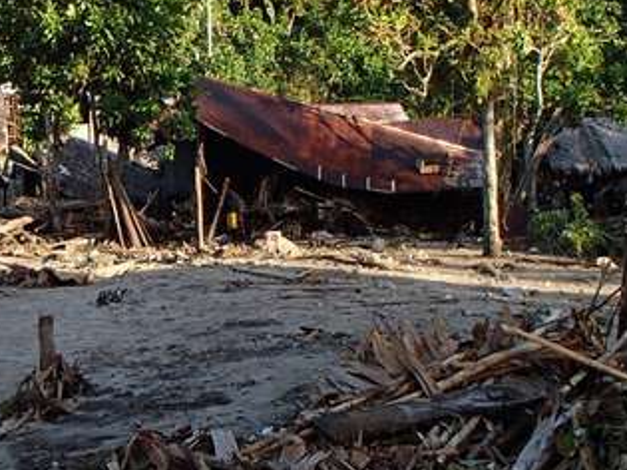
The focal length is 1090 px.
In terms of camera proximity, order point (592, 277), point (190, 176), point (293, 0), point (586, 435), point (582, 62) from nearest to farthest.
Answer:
point (586, 435) → point (592, 277) → point (582, 62) → point (190, 176) → point (293, 0)

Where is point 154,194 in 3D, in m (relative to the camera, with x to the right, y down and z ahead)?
(-3.84, -0.99, 25.98)

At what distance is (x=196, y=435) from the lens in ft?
23.3

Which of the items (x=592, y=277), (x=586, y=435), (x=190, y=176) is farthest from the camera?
(x=190, y=176)

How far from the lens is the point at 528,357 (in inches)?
279

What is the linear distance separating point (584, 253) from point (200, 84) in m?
8.58

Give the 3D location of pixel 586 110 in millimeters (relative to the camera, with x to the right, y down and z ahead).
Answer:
(5853, -2724, 24611)

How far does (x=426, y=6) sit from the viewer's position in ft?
64.3

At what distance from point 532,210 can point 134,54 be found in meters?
9.19

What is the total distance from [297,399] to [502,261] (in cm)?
1163

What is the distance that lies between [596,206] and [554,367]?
22447 millimetres

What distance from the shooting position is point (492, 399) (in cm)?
668

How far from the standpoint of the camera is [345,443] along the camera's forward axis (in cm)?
639

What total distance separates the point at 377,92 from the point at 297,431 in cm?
2904

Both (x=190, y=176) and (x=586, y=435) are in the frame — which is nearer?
(x=586, y=435)

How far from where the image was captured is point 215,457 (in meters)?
6.45

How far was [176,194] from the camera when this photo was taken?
26.8 metres

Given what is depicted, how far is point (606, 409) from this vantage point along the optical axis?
21.1 ft

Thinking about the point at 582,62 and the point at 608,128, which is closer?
the point at 582,62

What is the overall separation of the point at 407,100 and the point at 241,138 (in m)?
12.6

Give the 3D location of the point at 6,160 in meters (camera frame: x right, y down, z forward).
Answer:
(-10.31, -2.51, 35.65)

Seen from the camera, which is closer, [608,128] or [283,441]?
[283,441]

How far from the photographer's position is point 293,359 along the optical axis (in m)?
9.93
